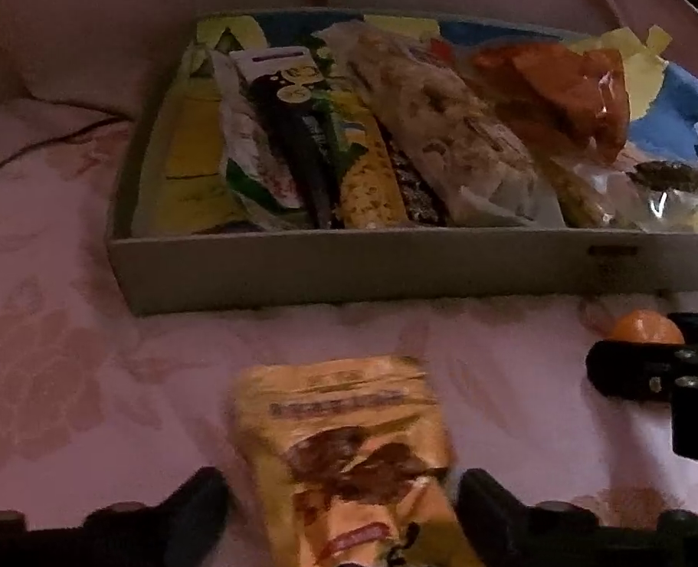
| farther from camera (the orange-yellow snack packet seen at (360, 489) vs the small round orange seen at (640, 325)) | the small round orange |
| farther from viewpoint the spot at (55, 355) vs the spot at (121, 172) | the spot at (121, 172) |
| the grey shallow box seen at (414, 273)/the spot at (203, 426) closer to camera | the spot at (203, 426) |
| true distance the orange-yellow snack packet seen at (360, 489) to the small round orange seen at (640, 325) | 0.12 m |
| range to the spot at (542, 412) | 0.18 m |
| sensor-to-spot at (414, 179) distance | 0.22 m |
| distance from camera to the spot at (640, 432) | 0.18 m |
